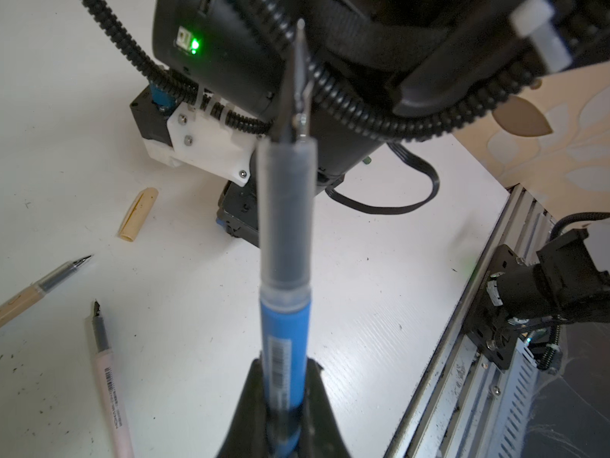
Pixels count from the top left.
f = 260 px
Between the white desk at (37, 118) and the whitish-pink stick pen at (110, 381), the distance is 10.5 inches.
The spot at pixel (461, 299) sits 15.3 inches from the camera.
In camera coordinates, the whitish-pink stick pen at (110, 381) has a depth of 7.4 inches.
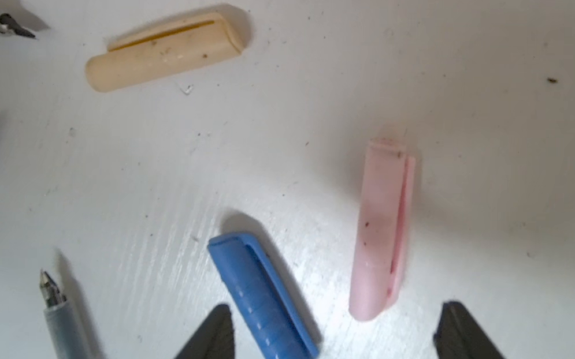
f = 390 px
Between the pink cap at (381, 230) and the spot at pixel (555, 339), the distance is 2.6 inches.
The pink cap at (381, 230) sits 5.4 inches from the camera.
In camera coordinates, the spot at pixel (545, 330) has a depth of 5.2 inches.
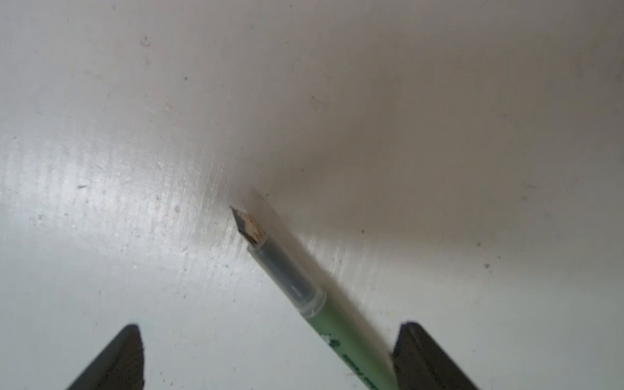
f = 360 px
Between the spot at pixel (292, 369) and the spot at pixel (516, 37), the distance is 5.3 inches.
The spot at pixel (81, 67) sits 4.0 inches from the camera.
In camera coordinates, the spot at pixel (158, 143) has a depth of 4.5 inches.
